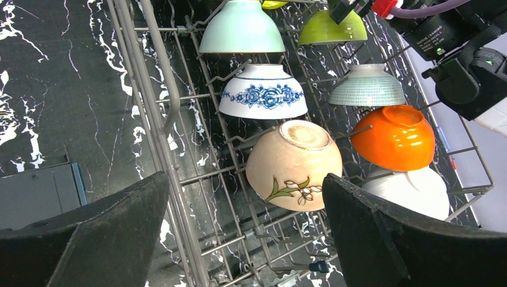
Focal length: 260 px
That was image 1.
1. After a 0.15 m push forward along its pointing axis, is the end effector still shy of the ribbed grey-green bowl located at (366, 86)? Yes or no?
yes
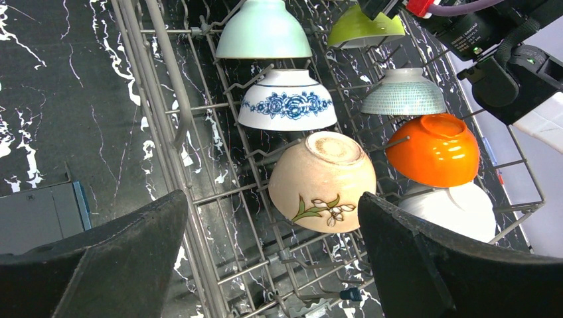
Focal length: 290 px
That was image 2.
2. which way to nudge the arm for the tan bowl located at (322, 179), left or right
right
